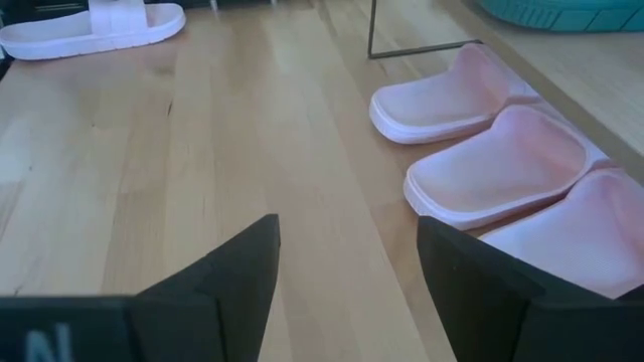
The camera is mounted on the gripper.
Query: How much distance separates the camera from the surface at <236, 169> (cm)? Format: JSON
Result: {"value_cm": 35.1}
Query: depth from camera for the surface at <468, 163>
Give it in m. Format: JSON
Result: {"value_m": 0.320}
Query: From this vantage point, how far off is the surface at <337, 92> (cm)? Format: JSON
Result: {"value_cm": 43.5}
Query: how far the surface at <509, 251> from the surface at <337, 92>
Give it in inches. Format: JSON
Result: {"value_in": 11.0}
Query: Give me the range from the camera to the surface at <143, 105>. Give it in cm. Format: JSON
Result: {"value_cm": 42.3}
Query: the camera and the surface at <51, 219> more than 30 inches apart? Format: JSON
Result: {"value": false}
